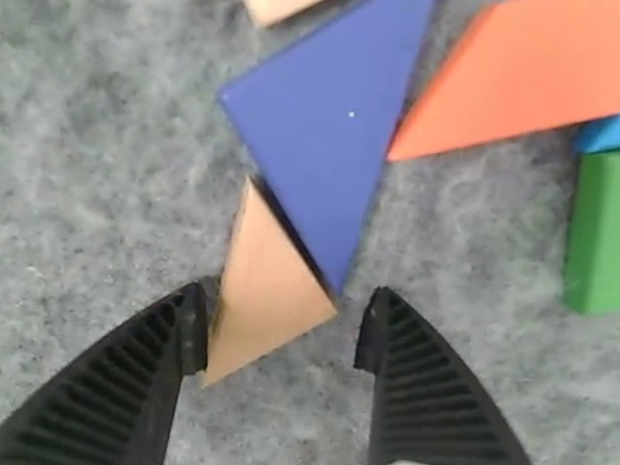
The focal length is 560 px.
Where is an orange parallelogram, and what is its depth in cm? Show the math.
Position in the image: (531, 70)
Edges: (500, 3), (527, 132)
Size in the image = √((527 - 500)² + (132 - 3)²) = 132 px
Physical size ≈ 2.5 cm
Distance = focal length · physical size / size in the image = 560 · 2.5 / 132 = 10.6 cm
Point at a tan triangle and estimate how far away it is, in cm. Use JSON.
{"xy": [262, 288], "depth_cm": 11.5}
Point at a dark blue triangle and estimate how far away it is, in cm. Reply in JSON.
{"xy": [345, 137], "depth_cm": 10.7}
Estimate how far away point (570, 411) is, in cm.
14.3
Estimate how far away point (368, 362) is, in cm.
11.3
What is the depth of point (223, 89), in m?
0.104
